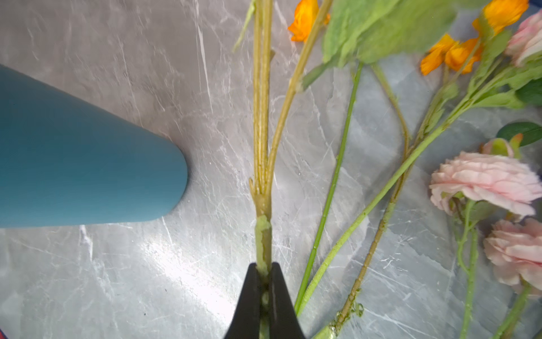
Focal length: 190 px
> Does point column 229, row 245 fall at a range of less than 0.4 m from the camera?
yes
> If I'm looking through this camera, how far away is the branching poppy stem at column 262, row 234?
0.088 m
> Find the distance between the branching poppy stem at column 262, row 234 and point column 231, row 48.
0.267 m
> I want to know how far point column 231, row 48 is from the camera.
0.273 m
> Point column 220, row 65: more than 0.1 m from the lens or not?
yes
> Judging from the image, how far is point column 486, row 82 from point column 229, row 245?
0.350 m
